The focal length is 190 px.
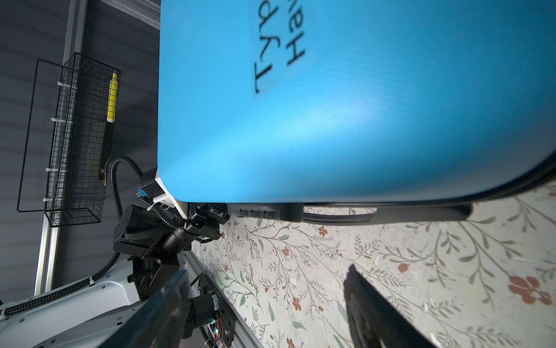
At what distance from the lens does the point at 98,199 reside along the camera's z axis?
1.914 ft

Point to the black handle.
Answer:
(362, 218)

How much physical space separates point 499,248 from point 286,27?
0.225 meters

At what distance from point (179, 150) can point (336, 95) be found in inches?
4.80

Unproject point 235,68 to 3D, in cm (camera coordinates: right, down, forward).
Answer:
(-1.4, -4.2, 8.5)

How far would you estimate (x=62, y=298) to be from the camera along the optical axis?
30.7 centimetres

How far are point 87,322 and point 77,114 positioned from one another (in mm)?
489

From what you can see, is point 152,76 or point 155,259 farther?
point 152,76

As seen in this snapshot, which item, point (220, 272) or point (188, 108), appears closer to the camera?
point (188, 108)

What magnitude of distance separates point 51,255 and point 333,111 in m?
0.805

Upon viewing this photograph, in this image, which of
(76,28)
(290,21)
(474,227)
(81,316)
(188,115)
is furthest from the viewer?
(76,28)

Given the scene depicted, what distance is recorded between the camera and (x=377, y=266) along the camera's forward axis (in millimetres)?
222

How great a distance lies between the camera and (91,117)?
561mm

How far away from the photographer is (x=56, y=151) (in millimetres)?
517

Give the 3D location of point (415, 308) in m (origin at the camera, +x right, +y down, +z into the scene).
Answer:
(0.145, 0.129, 0.192)

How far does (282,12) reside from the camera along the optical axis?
0.062 metres

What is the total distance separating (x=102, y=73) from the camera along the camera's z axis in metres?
0.561

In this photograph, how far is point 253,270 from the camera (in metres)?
0.407

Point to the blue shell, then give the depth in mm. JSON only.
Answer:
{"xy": [331, 120], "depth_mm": 55}
